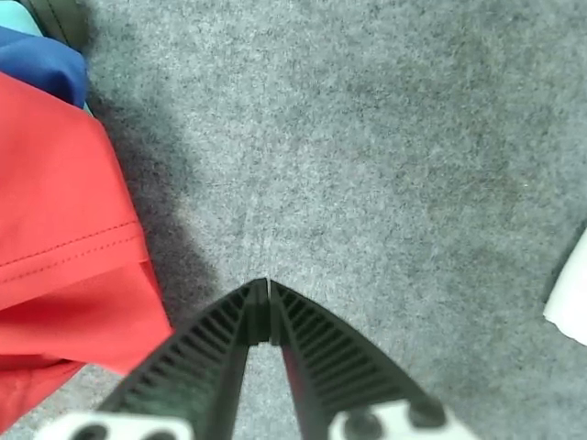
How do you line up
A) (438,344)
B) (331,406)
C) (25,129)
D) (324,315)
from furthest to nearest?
(438,344) > (25,129) > (324,315) > (331,406)

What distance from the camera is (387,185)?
22.5 centimetres

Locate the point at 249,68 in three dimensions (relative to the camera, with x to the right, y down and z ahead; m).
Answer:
(-0.021, -0.077, 0.210)

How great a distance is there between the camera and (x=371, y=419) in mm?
71

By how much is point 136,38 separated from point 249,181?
0.294 feet

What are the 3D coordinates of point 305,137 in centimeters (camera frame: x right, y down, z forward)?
(0.8, -4.4, 21.8)

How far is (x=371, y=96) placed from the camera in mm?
214

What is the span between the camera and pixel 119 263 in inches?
6.80

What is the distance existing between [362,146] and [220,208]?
84mm

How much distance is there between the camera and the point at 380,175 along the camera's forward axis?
0.22 metres

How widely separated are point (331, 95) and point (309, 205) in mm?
59

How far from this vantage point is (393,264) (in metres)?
0.23

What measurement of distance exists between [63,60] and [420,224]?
0.19 meters

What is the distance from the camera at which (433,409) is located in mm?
74

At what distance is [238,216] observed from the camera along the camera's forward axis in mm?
228

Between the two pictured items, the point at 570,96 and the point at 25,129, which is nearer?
the point at 25,129

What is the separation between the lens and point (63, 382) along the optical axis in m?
0.21

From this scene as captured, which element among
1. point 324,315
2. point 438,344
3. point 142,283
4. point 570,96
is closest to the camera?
point 324,315

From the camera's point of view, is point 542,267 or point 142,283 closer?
point 142,283

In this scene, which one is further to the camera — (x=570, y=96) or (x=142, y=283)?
(x=570, y=96)

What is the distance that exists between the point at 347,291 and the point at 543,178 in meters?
0.12

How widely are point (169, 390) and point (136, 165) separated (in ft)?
0.54

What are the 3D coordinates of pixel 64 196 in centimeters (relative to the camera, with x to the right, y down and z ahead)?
(-9.0, -0.9, 16.5)
